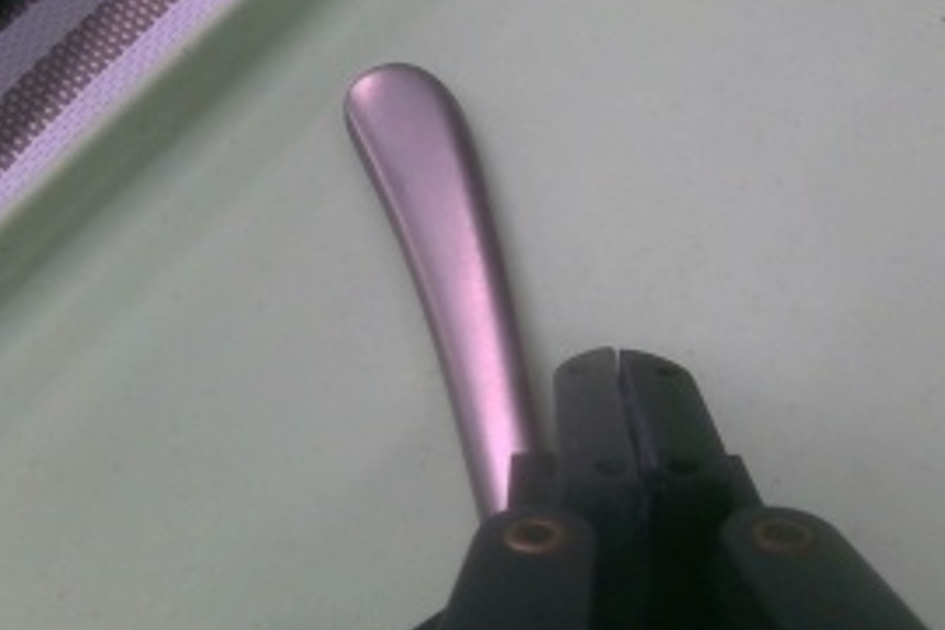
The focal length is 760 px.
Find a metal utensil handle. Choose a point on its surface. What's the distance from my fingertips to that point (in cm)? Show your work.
Where the fingertips would meet: at (607, 418), depth ≈ 11.4 cm
Metal utensil handle: at (404, 124), depth ≈ 12.8 cm
Ahead = object depth - fingertip depth = 12.8 - 11.4 = 1.4 cm
Right of the fingertips ≈ -3.3 cm
Down from the fingertips ≈ -4.9 cm
Distance = √(ahead² + right² + down²) = √(1.4² + (-3.3)² + (-4.9)²) = 6.1 cm
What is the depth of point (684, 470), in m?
0.079
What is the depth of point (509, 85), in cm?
13.2
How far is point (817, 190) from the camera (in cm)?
12.5
